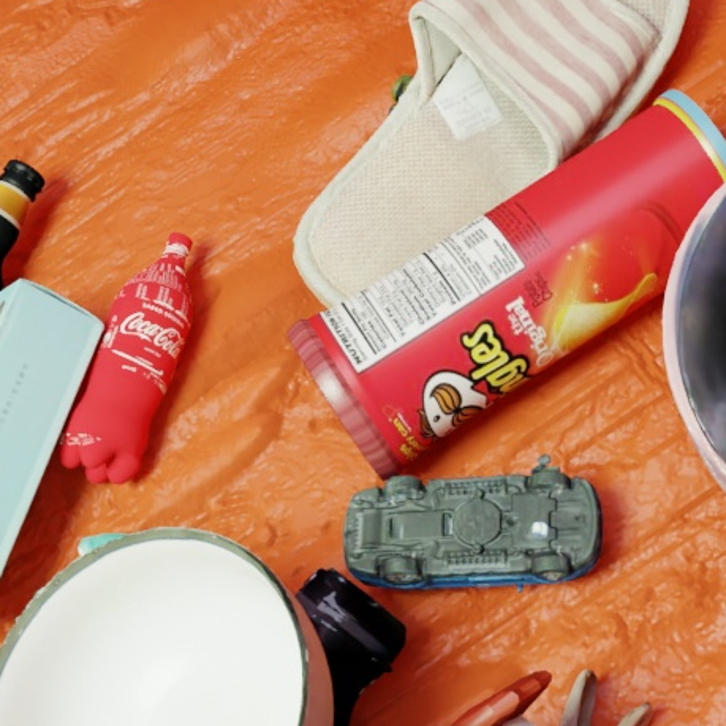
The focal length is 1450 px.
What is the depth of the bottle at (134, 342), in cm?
75.9
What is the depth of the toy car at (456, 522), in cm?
66.9
